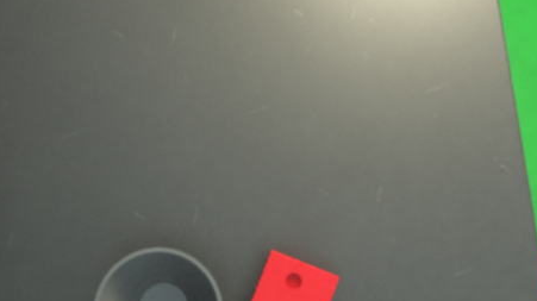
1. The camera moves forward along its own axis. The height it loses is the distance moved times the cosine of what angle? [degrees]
5°
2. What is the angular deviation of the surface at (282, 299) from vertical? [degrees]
90°
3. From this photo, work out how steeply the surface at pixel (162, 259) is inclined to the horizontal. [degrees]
61°
